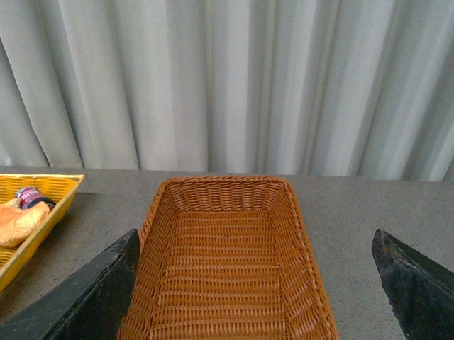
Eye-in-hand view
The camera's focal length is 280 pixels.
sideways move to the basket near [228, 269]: Left: 8 mm.
